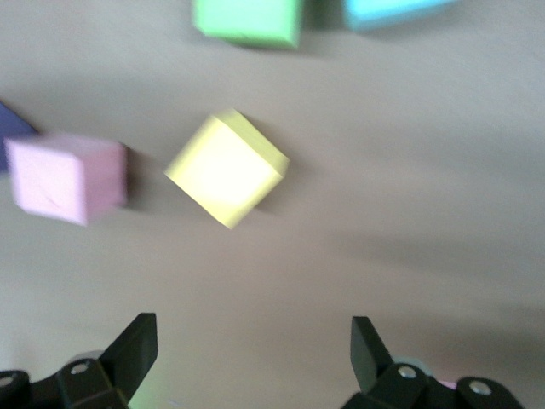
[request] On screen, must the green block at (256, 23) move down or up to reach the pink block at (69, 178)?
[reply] Down.
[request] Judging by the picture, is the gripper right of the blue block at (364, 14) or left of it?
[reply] Left.
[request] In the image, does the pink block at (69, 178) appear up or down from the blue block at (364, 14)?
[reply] Down.
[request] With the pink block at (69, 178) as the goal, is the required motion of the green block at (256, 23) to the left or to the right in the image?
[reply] Left.
